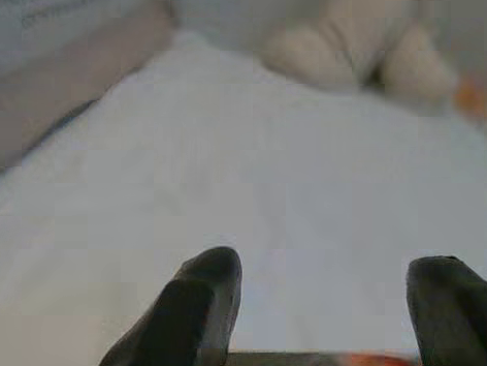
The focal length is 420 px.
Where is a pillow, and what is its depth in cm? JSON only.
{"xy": [41, 49], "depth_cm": 43.4}
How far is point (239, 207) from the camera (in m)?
0.413
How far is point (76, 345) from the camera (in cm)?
24.0
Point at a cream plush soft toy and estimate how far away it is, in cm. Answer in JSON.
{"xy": [374, 28], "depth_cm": 90.4}
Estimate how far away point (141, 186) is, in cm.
39.6
